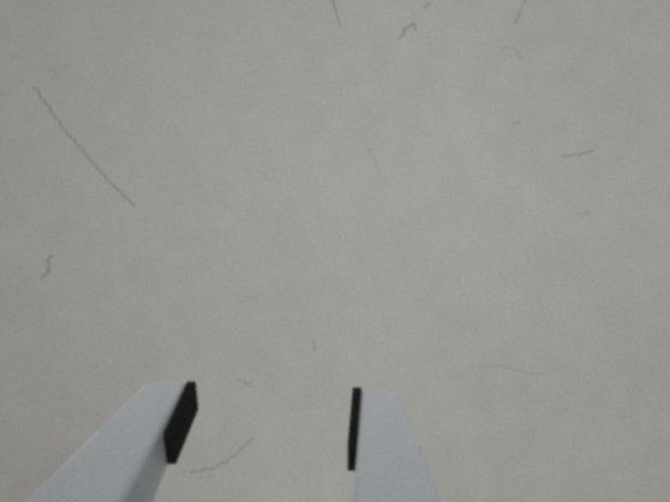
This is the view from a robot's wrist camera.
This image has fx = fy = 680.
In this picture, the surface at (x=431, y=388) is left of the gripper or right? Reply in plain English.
Pretty sure it's right.
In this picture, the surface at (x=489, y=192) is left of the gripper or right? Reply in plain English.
Pretty sure it's right.
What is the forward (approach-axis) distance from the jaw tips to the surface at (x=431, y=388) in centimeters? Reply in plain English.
Around 5.8 cm forward.
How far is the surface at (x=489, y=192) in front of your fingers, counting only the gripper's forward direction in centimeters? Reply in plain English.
Around 8.1 cm forward.
